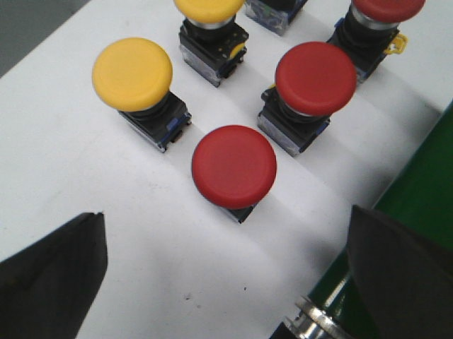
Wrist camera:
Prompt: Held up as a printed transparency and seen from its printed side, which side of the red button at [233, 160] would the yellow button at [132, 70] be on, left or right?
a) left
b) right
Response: a) left

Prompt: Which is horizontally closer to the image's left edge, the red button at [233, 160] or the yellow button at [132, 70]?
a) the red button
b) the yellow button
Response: b) the yellow button

